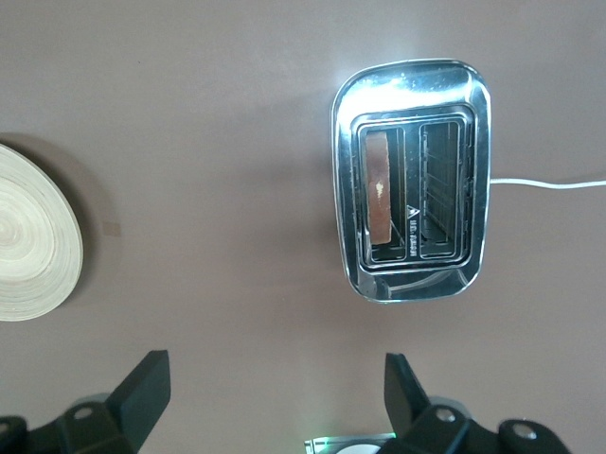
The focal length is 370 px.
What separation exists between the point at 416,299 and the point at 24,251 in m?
0.618

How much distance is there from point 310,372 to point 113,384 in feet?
1.242

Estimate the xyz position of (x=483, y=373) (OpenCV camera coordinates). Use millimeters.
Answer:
(317, 258, 648)

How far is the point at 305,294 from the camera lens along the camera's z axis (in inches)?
24.26

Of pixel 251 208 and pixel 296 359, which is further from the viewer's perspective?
pixel 296 359

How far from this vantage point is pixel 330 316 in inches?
24.68

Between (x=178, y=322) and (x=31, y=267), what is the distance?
256 mm

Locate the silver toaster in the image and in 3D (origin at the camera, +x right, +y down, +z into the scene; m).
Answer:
[411,180], at (0.107, -0.049, 0.370)

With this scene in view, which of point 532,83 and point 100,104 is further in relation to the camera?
point 100,104

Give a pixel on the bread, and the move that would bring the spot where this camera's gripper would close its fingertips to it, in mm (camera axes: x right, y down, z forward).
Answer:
(379, 193), offset (76, -91, 162)

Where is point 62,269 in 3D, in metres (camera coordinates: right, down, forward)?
(-0.393, 0.066, 0.588)

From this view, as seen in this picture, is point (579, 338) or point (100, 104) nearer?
point (100, 104)

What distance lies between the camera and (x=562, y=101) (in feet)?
1.657

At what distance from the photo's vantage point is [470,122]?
34.8 cm

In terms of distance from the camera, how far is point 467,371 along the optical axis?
64.9 cm

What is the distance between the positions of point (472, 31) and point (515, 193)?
238 millimetres

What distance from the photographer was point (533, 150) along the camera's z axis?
527mm

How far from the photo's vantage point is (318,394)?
0.679m

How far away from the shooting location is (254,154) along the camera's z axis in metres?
0.548
